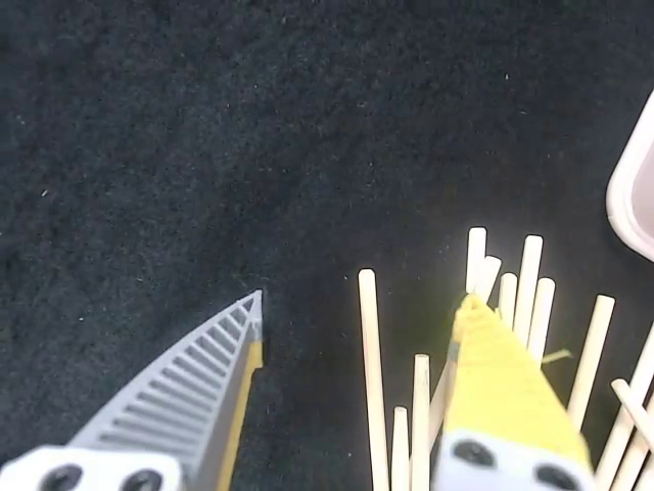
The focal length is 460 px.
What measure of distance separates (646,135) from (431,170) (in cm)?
7.9

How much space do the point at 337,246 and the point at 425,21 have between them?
9.0 cm

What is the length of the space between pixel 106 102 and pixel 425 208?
0.12 meters

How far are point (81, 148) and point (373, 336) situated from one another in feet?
0.41

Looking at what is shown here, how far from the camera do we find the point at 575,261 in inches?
6.85

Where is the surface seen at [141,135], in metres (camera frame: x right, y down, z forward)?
(-0.063, -0.037, 0.168)

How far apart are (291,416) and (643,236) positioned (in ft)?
0.46

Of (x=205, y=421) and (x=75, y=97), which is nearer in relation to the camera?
(x=205, y=421)

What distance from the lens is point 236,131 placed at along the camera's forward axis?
6.68 inches

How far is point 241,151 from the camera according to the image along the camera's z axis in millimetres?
169

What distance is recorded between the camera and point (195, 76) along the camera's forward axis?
17.0 centimetres

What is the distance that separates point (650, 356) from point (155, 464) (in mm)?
180

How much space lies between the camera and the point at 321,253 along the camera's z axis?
0.17 meters

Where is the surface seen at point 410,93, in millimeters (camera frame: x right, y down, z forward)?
(35, -54, 173)

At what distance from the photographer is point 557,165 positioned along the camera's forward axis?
175 mm

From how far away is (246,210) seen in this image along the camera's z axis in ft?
0.55

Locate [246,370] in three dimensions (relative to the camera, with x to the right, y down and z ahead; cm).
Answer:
(-1.6, 3.1, 10.9)

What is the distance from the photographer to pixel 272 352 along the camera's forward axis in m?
0.17

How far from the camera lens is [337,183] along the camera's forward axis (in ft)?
0.56

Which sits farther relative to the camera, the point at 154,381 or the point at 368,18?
the point at 368,18
